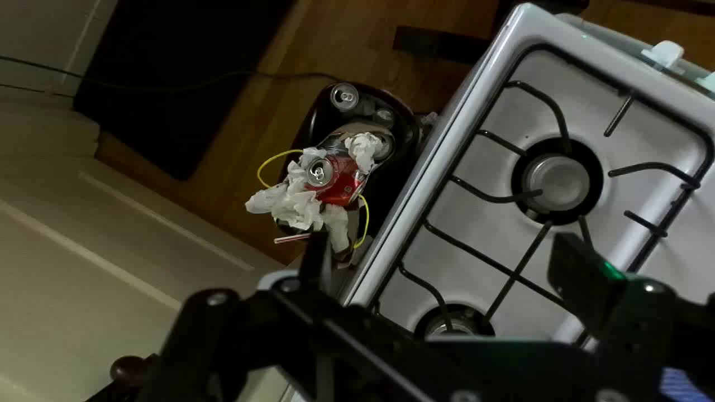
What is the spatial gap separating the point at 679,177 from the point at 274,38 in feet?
4.17

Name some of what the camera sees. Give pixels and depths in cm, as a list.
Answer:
- stovetop (648, 134): 43.3 cm

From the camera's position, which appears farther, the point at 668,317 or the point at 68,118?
the point at 68,118

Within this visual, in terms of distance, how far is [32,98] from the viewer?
1339 mm

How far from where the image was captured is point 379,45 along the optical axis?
4.444 ft

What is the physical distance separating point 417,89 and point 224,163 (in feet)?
2.40

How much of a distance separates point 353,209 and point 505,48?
0.42m

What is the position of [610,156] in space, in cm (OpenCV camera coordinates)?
(26.8, -5.1, 44.0)

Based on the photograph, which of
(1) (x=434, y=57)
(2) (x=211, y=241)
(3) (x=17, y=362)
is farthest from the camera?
(2) (x=211, y=241)

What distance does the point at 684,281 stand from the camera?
0.44m

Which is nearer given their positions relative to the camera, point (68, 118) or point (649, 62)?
point (649, 62)

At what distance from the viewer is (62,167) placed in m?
1.32

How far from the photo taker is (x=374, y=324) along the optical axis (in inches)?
3.61

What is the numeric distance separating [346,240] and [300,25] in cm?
92.1

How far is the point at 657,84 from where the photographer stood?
0.42m

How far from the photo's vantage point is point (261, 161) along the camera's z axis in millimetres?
1463

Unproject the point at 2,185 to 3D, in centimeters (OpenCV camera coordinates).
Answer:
(-90.5, -4.5, 103.6)

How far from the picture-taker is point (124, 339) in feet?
2.47
